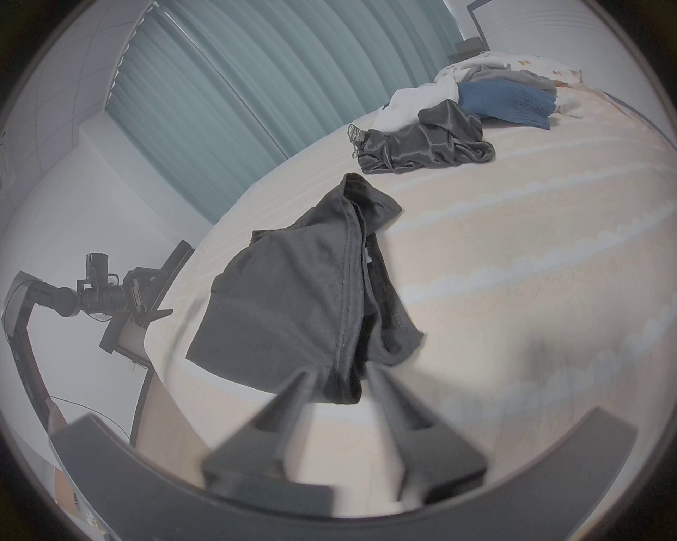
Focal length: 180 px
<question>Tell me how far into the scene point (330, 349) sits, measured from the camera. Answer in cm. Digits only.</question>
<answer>12.9</answer>
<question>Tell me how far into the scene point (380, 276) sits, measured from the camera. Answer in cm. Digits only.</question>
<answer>14.6</answer>
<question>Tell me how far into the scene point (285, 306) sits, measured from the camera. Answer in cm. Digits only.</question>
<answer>17.8</answer>
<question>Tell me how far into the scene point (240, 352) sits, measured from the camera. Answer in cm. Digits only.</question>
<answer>18.5</answer>
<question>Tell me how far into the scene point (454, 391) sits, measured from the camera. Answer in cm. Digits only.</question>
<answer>7.5</answer>
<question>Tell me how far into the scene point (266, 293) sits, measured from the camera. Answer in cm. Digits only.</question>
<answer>20.5</answer>
